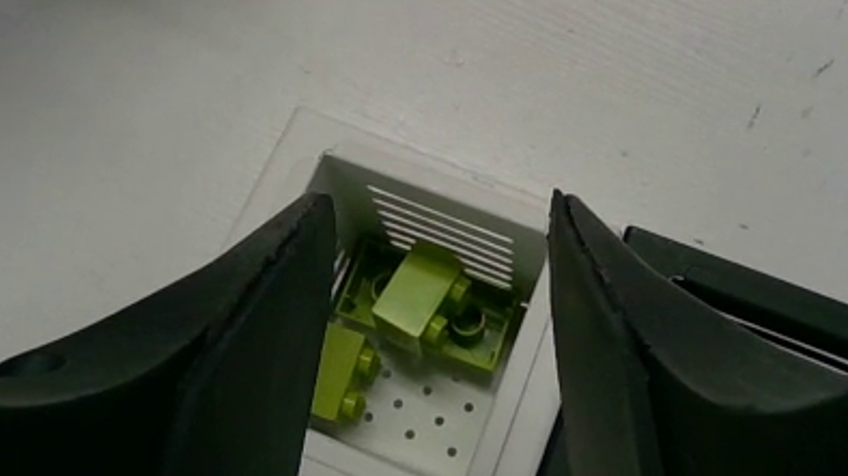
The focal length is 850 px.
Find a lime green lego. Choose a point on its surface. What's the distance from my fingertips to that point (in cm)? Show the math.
Where the fingertips would meet: at (440, 214), depth ≈ 14.9 cm
Lime green lego: at (349, 367), depth ≈ 30.1 cm
Ahead = object depth - fingertip depth = 30.1 - 14.9 = 15.2 cm
Right of the fingertips ≈ -3.9 cm
Down from the fingertips ≈ 7.2 cm
Total distance = sqrt(ahead^2 + right^2 + down^2) = sqrt(15.2^2 + (-3.9)^2 + 7.2^2) = 17.3 cm
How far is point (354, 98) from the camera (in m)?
0.409
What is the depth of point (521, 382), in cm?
22.8
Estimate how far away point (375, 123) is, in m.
0.403
